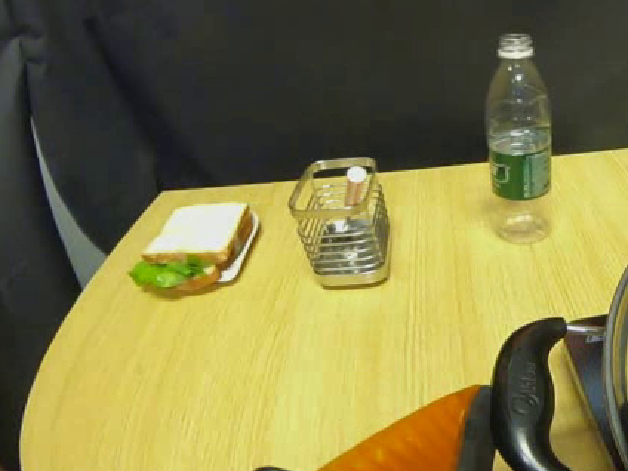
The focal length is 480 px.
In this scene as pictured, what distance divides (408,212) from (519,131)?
0.19 m

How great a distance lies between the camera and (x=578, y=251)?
1.347 ft

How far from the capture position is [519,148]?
0.40 m

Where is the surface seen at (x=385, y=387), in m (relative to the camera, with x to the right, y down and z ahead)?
(0.045, 0.135, 0.361)

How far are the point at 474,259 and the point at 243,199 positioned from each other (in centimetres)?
35.7

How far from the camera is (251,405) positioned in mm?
383

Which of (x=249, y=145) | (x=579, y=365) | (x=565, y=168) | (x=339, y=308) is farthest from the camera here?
(x=249, y=145)

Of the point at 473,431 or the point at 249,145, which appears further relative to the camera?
the point at 249,145

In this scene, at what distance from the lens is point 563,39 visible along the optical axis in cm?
52.7

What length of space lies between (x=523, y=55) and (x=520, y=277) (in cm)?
23.6

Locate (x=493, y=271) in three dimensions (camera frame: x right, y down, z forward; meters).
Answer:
(0.168, 0.041, 0.428)

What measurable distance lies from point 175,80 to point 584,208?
66.2cm

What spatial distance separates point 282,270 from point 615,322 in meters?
0.41

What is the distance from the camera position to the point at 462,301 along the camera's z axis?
1.350 feet

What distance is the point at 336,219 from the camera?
44.2 cm

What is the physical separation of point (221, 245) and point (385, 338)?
21.2 centimetres

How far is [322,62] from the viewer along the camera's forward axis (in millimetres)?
656

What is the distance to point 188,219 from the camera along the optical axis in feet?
1.85

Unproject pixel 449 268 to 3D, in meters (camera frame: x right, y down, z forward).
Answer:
(0.131, 0.038, 0.452)

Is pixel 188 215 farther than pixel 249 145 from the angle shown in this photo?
No

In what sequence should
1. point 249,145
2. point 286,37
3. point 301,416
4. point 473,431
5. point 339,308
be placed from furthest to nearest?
point 249,145 > point 286,37 > point 339,308 > point 301,416 > point 473,431

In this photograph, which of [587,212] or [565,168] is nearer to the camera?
[587,212]

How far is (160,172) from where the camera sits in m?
0.89
